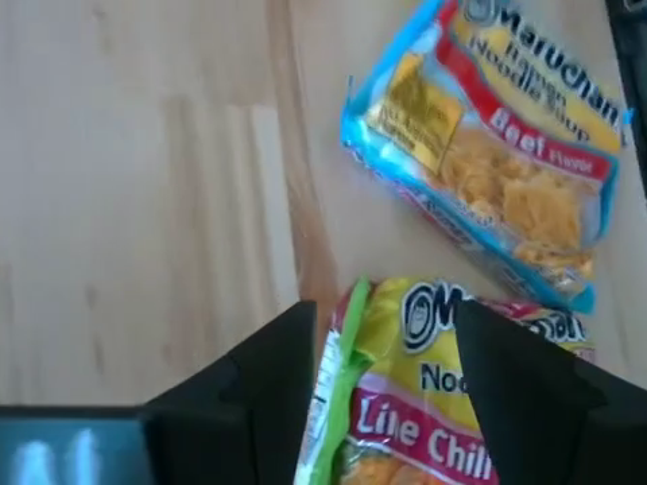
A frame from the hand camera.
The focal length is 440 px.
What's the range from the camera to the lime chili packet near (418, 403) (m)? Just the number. 0.132
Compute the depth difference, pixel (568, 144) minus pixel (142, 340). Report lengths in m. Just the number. 0.044
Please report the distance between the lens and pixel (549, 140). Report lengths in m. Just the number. 0.176
